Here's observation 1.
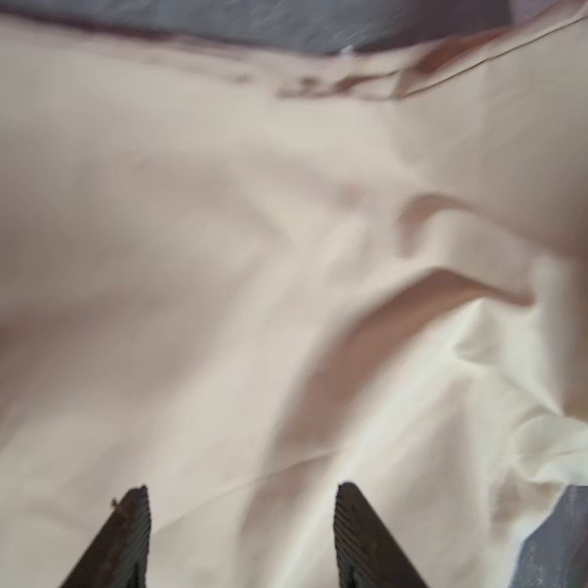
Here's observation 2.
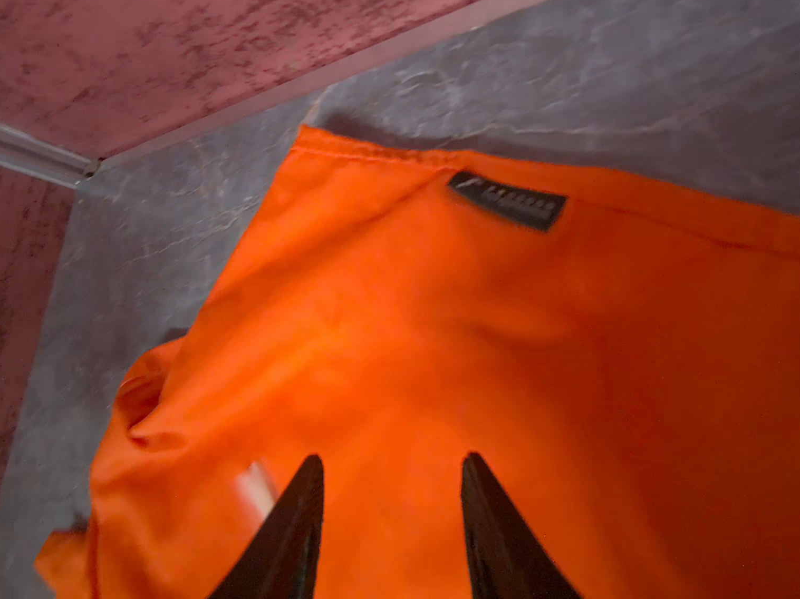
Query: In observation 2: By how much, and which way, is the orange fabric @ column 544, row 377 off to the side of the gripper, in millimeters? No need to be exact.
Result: Approximately 53 millimetres to the right.
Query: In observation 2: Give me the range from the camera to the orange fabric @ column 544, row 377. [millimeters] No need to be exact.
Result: 118 millimetres, roughly.
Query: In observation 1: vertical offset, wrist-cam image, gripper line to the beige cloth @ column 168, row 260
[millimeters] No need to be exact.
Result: Jog 19 millimetres up.
